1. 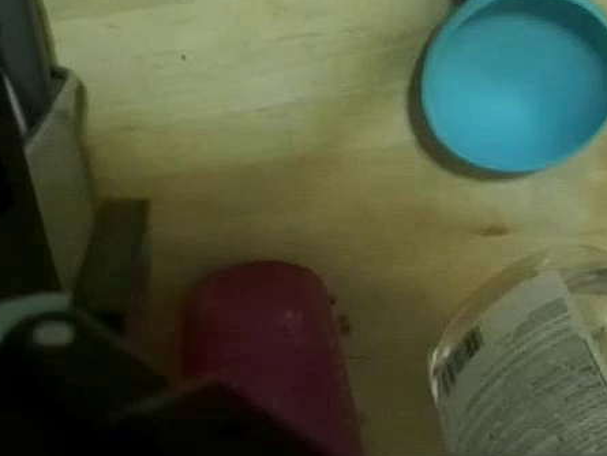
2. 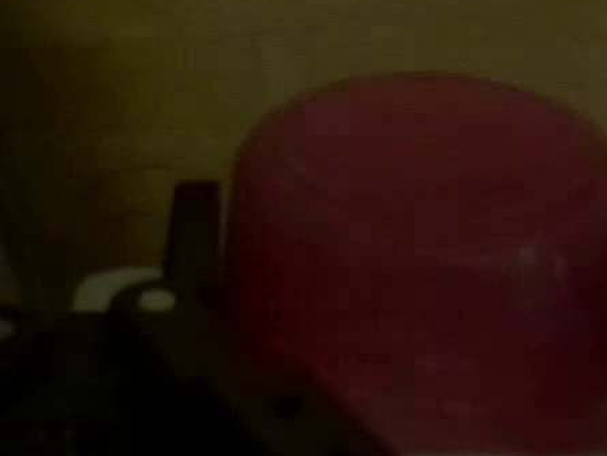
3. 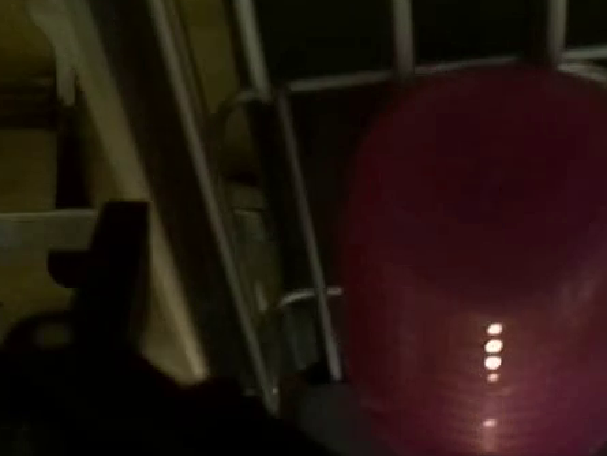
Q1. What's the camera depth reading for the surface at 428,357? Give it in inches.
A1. It's about 8.2 inches away.

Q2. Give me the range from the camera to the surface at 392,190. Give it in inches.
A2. About 8.0 inches from the camera.

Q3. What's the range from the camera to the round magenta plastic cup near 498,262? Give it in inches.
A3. Roughly 7.6 inches from the viewpoint.

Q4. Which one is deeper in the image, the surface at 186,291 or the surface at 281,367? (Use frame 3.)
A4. The surface at 281,367 is more distant.

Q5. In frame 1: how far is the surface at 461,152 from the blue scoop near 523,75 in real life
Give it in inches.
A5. 1.7 inches

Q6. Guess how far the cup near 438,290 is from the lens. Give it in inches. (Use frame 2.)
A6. That's 5.2 inches.

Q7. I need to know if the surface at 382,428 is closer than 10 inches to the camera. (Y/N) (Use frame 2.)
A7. Y

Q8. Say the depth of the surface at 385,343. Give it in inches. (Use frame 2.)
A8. Close to 5.3 inches.

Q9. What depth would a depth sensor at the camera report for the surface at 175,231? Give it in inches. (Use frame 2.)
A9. Roughly 5.6 inches from the viewpoint.

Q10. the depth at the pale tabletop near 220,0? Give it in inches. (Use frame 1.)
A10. It's roughly 14.8 inches from the lens.

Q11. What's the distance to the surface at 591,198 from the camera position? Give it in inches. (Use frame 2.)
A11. I'd say 5.6 inches.

